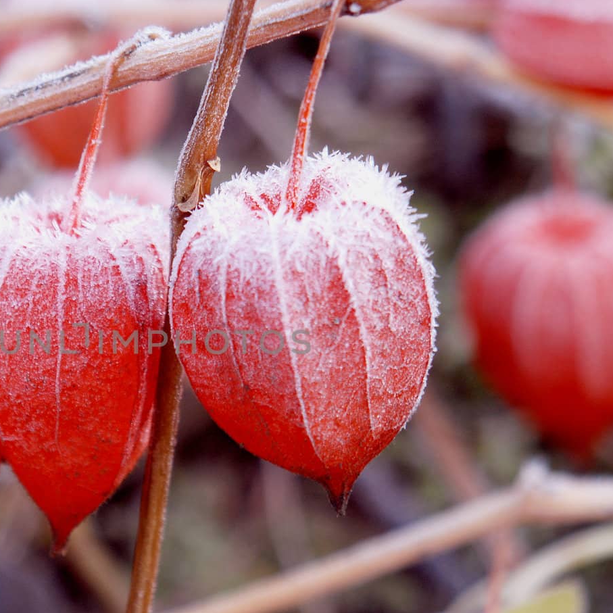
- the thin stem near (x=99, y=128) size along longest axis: 3 cm
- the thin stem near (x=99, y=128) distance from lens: 25 cm
